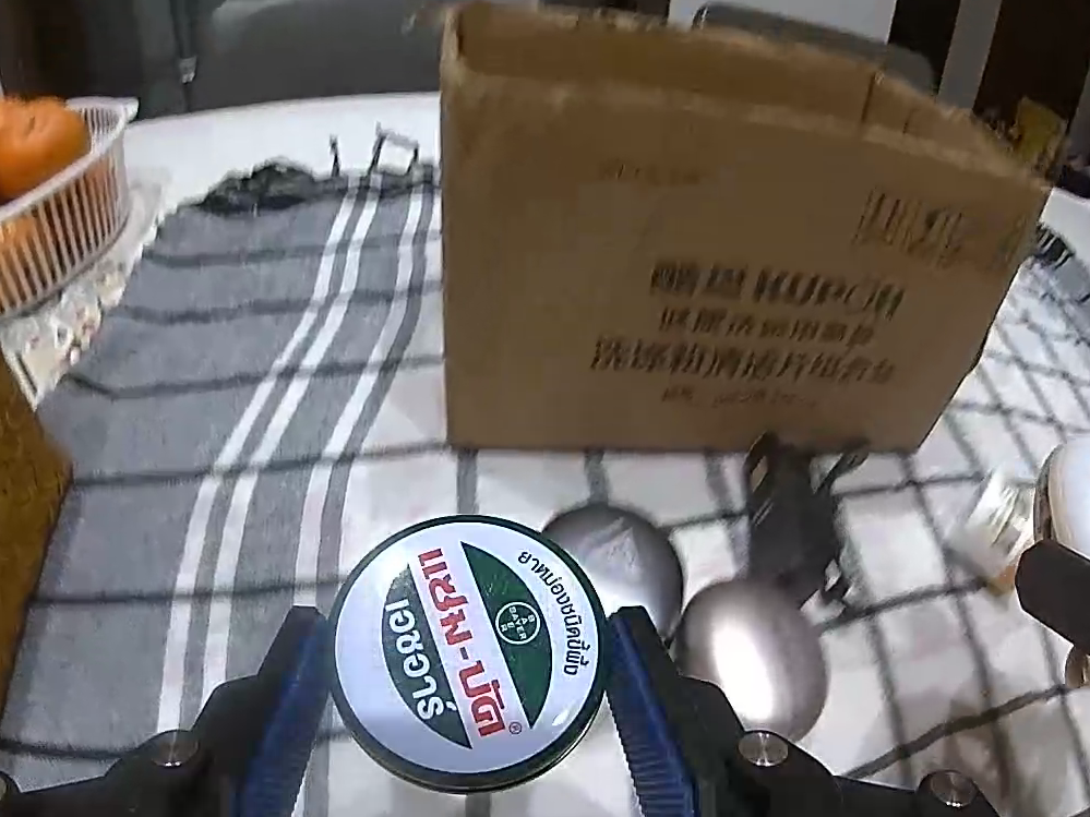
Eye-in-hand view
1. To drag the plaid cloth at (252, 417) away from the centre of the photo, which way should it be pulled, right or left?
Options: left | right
left
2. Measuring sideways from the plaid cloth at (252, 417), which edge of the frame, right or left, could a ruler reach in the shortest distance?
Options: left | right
left
